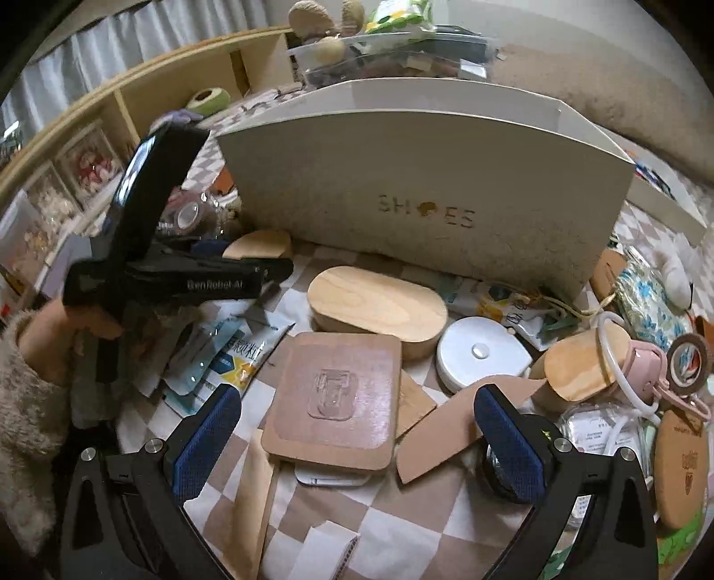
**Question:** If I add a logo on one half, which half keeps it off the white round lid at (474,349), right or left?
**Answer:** Left

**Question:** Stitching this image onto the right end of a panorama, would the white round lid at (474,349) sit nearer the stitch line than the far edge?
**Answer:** No

